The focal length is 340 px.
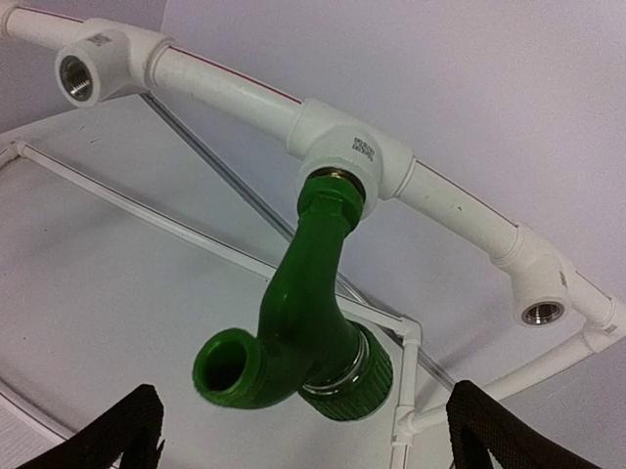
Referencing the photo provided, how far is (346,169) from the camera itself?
13.9 cm

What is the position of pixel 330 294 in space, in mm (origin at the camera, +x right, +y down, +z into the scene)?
(8, 20, 110)

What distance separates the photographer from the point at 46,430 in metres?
0.28

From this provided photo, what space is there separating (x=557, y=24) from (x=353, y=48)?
0.30m

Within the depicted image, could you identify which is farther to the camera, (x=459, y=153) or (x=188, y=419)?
(x=459, y=153)

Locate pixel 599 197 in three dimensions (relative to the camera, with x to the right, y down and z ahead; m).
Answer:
(0.381, -0.049, 0.322)

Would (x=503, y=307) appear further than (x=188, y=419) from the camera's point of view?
Yes

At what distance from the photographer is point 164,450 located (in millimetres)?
335

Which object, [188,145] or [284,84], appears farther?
[188,145]

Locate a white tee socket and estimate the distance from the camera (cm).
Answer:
[347, 147], 14.4 cm

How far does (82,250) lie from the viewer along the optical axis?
0.46 metres

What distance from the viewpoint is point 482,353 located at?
1.743ft

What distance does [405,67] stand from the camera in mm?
424

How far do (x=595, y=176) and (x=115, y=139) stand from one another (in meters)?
0.87

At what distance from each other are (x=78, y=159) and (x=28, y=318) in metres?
0.35

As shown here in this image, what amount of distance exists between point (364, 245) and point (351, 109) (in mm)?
239

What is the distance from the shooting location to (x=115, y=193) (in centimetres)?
54.7

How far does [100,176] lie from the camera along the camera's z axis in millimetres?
568
